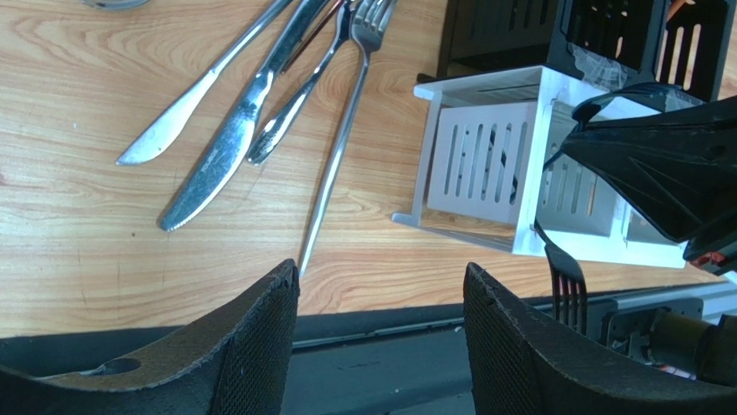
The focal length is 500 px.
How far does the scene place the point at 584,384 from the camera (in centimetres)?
6.2

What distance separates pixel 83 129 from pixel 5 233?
0.228 feet

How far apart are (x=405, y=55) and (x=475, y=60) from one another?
5.7cm

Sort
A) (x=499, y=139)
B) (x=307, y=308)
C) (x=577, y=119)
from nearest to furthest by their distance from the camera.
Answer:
1. (x=577, y=119)
2. (x=499, y=139)
3. (x=307, y=308)

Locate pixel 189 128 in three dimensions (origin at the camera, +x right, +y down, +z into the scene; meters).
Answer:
(-0.111, -0.049, 0.314)

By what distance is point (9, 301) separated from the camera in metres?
0.280

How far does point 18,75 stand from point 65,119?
0.099ft

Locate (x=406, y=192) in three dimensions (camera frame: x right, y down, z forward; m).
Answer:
(0.031, -0.012, 0.400)

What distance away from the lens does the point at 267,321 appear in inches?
4.16

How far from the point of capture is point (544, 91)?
28.0cm

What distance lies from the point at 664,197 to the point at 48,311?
347 millimetres

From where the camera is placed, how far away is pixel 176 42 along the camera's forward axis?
30.3 centimetres

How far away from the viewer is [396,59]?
1.242ft

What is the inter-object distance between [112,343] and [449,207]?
23.7cm

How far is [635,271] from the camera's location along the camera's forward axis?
0.571 metres

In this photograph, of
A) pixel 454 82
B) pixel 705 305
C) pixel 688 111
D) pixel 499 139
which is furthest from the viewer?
pixel 705 305

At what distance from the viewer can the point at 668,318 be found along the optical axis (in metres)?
0.566

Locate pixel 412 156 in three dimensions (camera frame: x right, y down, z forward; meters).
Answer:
(0.035, -0.040, 0.397)

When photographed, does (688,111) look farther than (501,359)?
Yes

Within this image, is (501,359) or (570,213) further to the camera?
(570,213)

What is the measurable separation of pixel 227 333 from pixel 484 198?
0.263 metres

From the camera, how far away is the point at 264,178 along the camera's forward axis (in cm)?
34.1

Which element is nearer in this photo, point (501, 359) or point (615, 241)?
point (501, 359)
